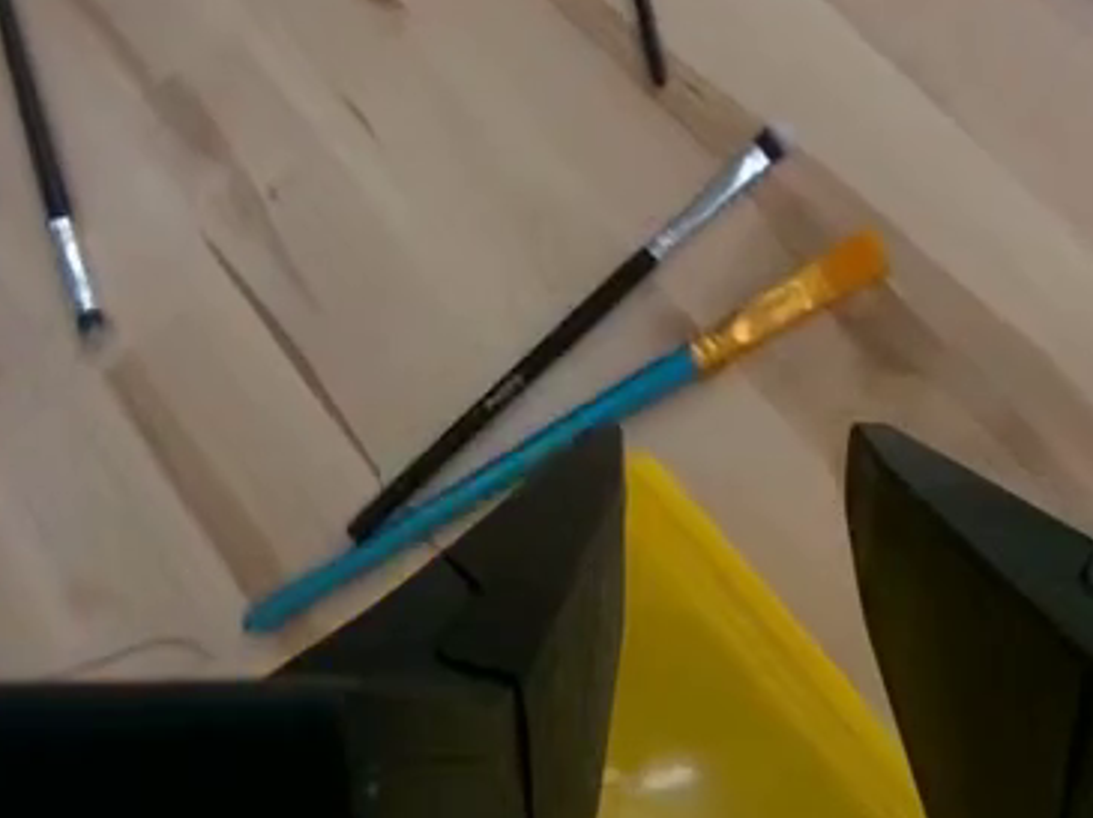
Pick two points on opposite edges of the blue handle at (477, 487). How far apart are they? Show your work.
Physical span ≈ 12.9 cm
Edges: (247, 625), (692, 360)
Apparent span = sqrt((692 - 247)^2 + (625 - 360)^2) = 518 px
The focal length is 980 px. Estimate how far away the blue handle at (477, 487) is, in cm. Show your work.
Distance = focal length * physical span / apparent span = 980 * 12.9 / 518 = 24.4 cm
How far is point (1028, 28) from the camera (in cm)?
26.5
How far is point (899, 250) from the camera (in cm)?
25.2
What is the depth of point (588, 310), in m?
0.255
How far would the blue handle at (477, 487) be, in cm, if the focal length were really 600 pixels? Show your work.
Distance = focal length * physical span / apparent span = 600 * 12.9 / 518 = 14.9 cm
